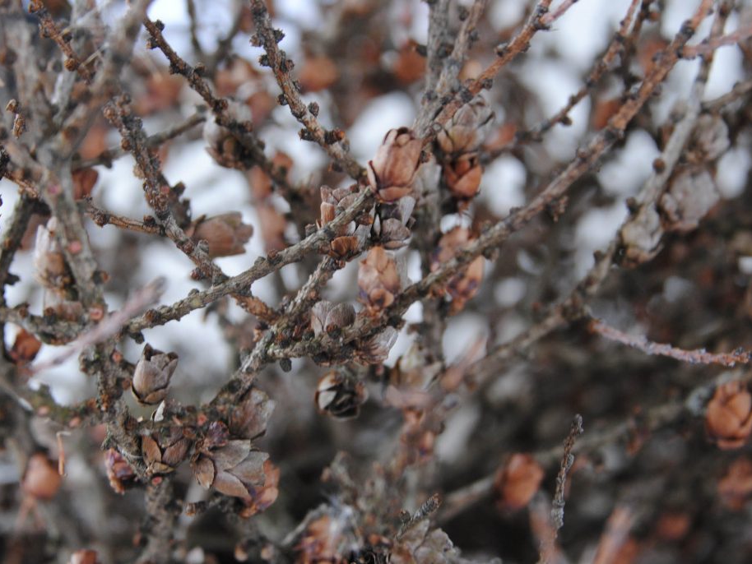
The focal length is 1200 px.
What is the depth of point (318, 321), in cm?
25.5
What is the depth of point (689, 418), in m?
0.325
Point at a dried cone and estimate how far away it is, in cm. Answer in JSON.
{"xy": [465, 275], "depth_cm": 29.0}
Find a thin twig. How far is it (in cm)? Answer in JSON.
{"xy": [670, 349], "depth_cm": 27.5}
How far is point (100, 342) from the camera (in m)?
0.253
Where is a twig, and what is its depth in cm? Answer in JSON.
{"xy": [252, 273], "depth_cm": 25.4}
